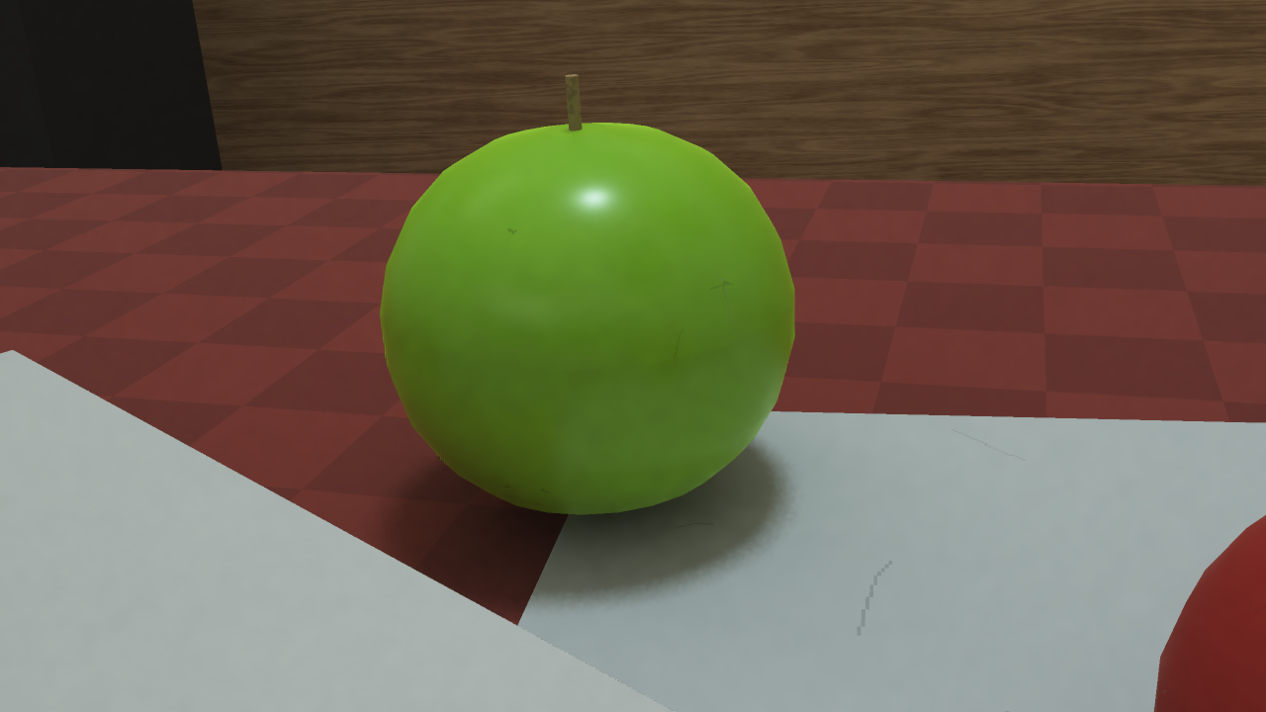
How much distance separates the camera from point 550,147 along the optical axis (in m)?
0.236

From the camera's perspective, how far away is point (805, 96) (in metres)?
2.788

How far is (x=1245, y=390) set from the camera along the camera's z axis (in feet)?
0.999

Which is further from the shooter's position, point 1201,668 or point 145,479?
point 145,479

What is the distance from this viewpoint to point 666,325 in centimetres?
22.1

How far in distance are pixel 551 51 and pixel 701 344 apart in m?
2.695

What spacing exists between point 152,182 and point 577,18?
7.606 ft

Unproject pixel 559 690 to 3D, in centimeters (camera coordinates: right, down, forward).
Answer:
(-0.7, 3.1, 12.0)

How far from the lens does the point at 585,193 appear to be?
8.83 inches

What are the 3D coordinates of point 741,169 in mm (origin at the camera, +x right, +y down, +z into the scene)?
(242, -416, 2868)

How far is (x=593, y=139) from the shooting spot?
238 mm

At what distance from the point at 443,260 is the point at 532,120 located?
2720 mm

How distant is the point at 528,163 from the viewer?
231mm

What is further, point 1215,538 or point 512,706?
point 1215,538

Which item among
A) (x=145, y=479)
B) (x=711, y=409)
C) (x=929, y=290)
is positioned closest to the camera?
(x=145, y=479)

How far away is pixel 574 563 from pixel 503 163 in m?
0.076

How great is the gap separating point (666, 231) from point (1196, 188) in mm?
318

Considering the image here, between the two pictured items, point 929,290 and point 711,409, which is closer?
point 711,409

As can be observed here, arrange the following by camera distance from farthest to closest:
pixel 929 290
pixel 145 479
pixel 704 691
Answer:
pixel 929 290 > pixel 704 691 > pixel 145 479

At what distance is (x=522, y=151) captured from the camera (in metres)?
0.237

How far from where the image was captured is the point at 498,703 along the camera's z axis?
119 millimetres

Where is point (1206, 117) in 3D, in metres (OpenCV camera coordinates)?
(1.200, -0.500, 2.691)

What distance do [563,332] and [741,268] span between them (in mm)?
35
